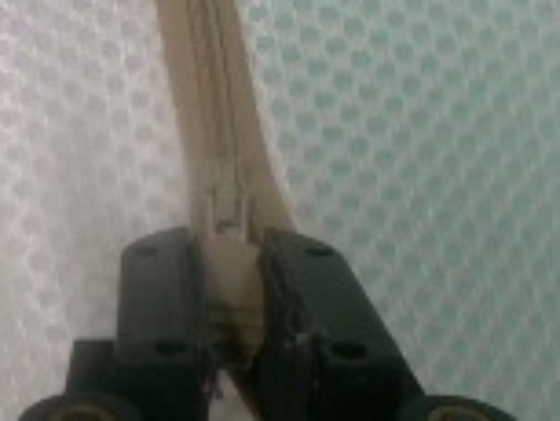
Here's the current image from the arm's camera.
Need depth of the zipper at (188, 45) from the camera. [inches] about 4.8 in
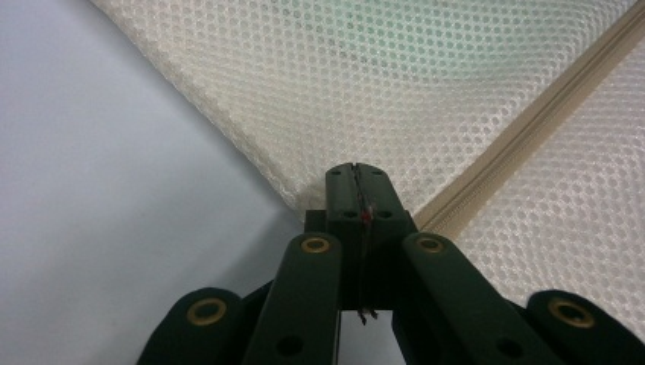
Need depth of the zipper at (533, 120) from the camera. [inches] about 5.3 in
